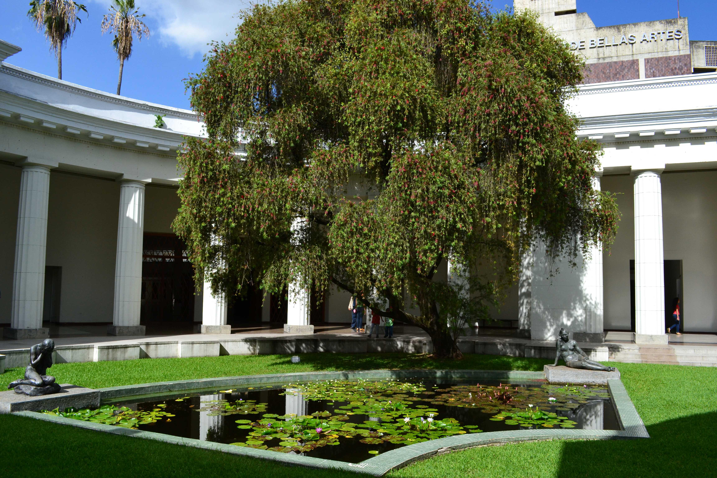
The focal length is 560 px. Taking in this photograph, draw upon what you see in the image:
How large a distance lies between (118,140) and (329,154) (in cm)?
1201

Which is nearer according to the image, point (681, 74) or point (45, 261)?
point (45, 261)

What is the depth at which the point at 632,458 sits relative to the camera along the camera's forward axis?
6.55 meters

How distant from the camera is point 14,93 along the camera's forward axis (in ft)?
60.5

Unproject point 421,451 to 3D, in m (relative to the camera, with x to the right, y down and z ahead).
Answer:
(0.75, 2.51, 6.63)

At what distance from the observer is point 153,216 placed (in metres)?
27.7

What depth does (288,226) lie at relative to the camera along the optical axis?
1281 cm

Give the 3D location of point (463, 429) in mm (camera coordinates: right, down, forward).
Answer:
(1572, 2838, 8352)

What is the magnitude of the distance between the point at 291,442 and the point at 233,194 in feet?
21.5

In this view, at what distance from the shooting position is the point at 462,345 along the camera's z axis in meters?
18.9

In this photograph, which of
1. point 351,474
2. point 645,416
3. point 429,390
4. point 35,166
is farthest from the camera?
point 35,166

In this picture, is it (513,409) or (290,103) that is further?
(290,103)

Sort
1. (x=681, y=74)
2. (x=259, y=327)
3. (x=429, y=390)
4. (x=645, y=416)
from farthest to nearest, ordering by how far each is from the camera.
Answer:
(x=681, y=74) → (x=259, y=327) → (x=429, y=390) → (x=645, y=416)

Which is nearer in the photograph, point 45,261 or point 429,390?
point 429,390

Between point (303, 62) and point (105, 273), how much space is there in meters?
18.6

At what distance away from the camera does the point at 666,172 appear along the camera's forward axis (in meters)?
24.6

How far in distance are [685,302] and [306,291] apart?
65.5 feet

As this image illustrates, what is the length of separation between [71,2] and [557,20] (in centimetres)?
3150

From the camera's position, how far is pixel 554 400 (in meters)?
10.3

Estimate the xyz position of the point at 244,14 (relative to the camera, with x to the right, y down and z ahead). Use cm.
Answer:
(-282, -555, 1388)

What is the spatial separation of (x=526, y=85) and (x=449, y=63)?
261 cm

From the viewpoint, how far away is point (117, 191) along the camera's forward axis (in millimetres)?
27156

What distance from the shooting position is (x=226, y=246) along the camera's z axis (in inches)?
539
